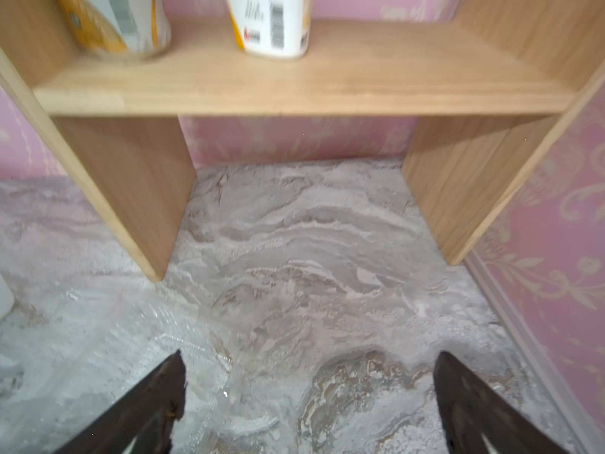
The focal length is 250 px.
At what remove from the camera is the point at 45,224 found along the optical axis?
1.202 feet

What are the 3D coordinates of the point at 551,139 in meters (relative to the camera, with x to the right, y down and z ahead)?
(0.210, -0.068, 0.211)

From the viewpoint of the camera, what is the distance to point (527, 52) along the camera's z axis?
0.222 m

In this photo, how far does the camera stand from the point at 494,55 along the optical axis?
236 mm

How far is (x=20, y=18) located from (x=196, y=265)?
245mm

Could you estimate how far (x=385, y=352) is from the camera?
0.274 meters

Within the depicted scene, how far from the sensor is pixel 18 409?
233 millimetres

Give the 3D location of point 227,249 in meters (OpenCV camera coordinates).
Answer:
(-0.102, 0.028, 0.350)

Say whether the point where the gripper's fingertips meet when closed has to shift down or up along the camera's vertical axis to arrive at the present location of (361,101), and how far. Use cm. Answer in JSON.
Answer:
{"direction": "up", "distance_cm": 13.1}

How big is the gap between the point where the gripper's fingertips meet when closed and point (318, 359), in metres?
0.190

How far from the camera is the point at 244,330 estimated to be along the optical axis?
283 millimetres

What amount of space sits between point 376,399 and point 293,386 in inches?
3.16

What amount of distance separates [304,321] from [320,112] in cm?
20.9

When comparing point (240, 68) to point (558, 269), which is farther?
point (558, 269)

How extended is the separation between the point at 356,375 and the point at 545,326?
25.9 cm

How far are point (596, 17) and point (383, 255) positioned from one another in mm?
267

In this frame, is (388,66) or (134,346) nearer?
(388,66)

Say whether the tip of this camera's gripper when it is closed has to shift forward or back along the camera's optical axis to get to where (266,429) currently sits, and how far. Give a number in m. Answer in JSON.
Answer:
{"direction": "forward", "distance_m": 0.134}

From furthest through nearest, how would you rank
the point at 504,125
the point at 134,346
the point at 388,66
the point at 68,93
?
the point at 134,346, the point at 504,125, the point at 388,66, the point at 68,93

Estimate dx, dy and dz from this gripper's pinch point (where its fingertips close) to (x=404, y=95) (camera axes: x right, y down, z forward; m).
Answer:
(0.071, -0.136, 0.083)

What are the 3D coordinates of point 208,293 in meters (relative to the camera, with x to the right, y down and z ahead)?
(-0.114, 0.074, 0.309)

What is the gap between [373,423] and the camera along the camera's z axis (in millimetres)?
235

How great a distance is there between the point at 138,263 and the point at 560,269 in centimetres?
48.8

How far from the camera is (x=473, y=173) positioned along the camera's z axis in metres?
0.291

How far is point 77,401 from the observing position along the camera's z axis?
23.8cm

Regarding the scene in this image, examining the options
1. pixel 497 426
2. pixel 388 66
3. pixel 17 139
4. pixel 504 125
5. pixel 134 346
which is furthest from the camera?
pixel 17 139

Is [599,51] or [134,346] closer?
[599,51]
